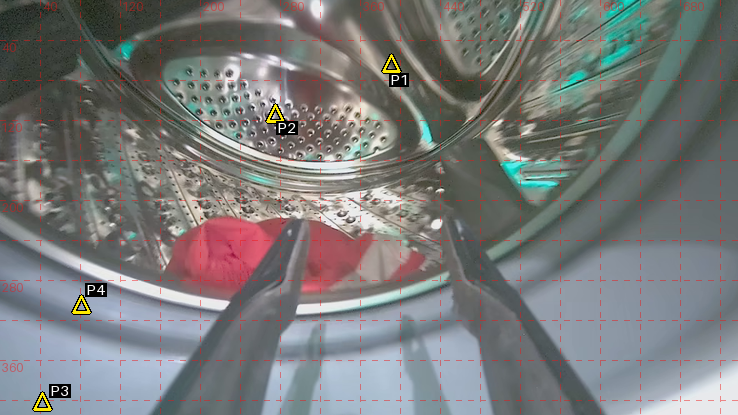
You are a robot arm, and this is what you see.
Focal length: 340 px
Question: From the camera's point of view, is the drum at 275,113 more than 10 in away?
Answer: yes

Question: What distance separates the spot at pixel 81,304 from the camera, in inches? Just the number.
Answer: 6.5

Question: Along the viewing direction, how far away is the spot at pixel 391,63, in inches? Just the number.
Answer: 15.8

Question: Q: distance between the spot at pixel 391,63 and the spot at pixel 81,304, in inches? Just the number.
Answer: 14.2

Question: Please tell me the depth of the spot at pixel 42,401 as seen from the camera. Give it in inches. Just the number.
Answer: 5.6

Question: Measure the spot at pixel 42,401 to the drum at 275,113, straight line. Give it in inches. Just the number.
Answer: 13.7

